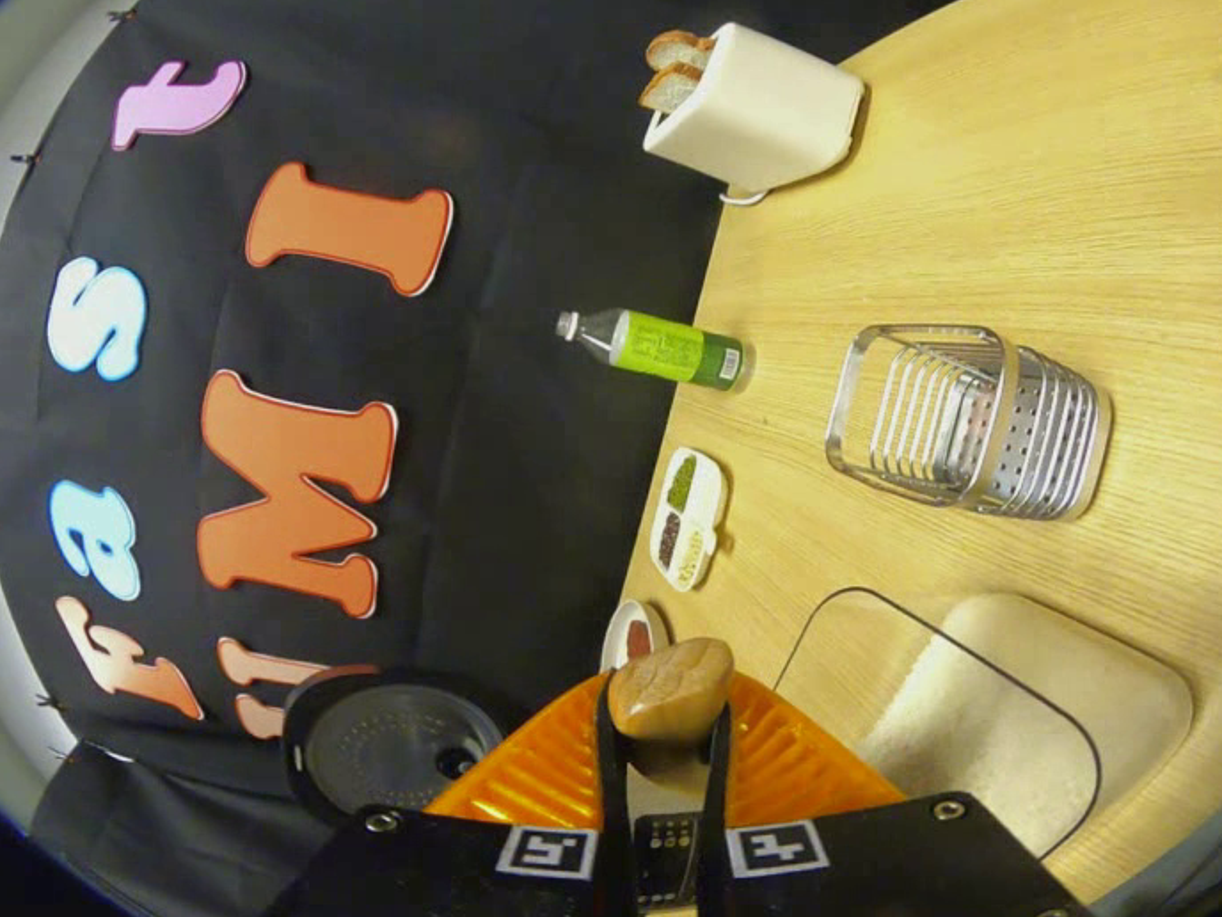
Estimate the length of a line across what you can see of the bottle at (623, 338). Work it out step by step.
Actual size ≈ 18.7 cm
Endpoints: (558, 324), (742, 365)
Size in the image = √((742 - 558)² + (365 - 324)²) = 189 px
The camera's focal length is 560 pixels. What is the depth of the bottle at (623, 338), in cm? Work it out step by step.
Depth = focal length · actual size / size in the image = 560 · 18.7 / 189 = 55.4 cm
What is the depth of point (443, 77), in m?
0.620
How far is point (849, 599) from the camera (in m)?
0.362
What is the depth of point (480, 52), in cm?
62.3
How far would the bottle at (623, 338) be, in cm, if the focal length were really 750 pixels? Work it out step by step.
Depth = focal length · actual size / size in the image = 750 · 18.7 / 189 = 74.2 cm
